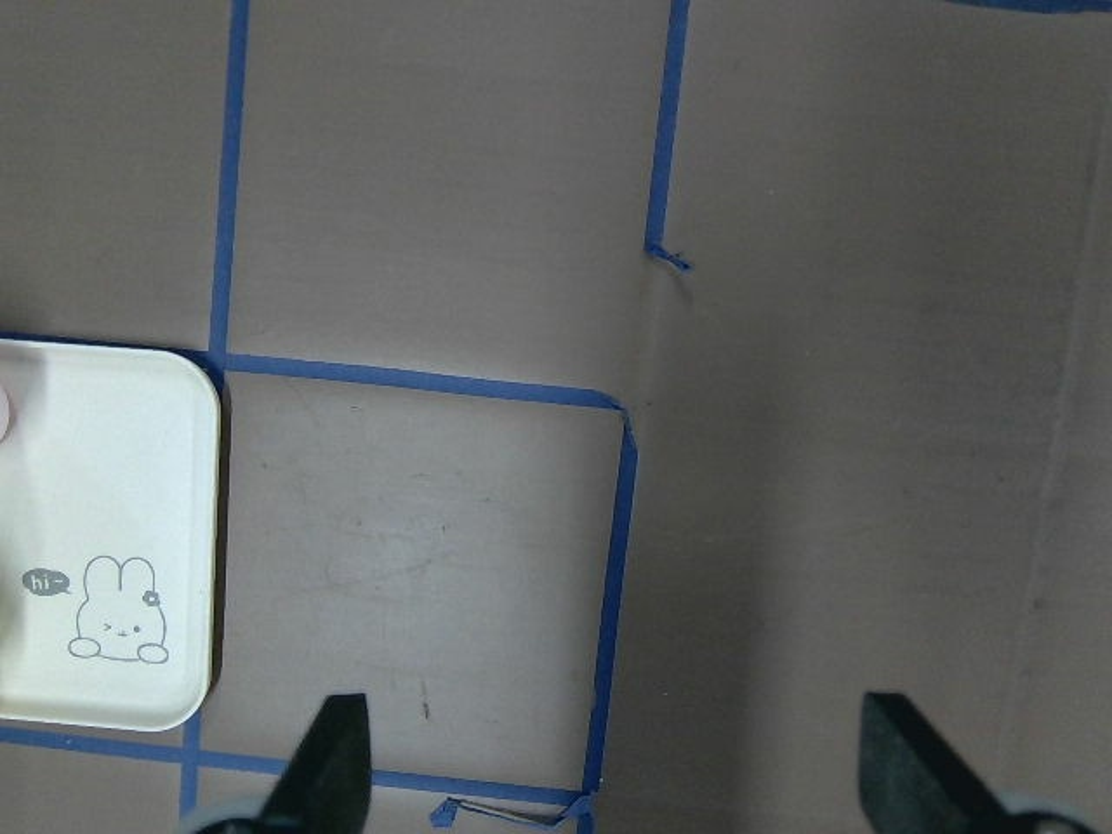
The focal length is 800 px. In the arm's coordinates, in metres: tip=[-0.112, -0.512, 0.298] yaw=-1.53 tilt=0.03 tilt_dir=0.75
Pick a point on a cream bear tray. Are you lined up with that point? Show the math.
Cream bear tray: at (110, 447)
Spot straight below the gripper: (593, 476)
Error right in the image ≈ -0.279 m
Error up in the image ≈ 0.018 m
Image right, in the arm's axes = (cos(yaw), sin(yaw)) = (cos(-1.53), sin(-1.53)) = (0.041, -0.999)
Image up, in the arm's axes = (-sin(yaw), cos(yaw)) = (0.999, 0.041)
Move = error right * image right + error up * image up = -0.279 * (0.041, -0.999) + 0.018 * (0.999, 0.041) = (0.007, 0.279) m
New position = tip + move = (-0.112, -0.512) + (0.007, 0.279) = (-0.105, -0.233) m
Distance to move = sqrt(0.007^2 + 0.279^2) = 0.279 m
Lined up (within 0.02 m)? 0.279 >= 0.02, so no
